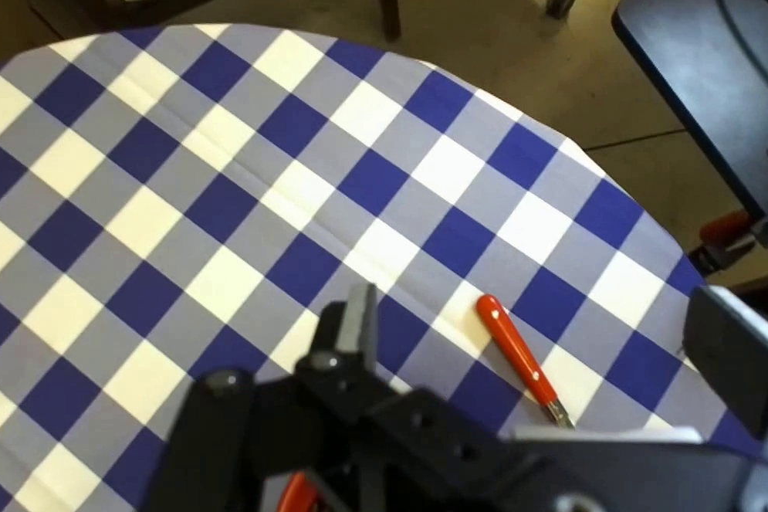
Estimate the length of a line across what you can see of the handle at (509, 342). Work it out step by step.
Actual size: about 8.8 cm
Opposite edges: (481, 297), (548, 403)
Size in the image = sqrt((548 - 481)^2 + (403 - 297)^2) = 125 px
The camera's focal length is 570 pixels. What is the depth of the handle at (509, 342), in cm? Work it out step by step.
Depth = focal length * actual size / size in the image = 570 * 8.8 / 125 = 40.1 cm
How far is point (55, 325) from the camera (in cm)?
42.0
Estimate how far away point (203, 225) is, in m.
0.441
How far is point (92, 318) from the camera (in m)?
0.422
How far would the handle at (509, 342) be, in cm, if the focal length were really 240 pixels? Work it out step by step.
Depth = focal length * actual size / size in the image = 240 * 8.8 / 125 = 16.9 cm
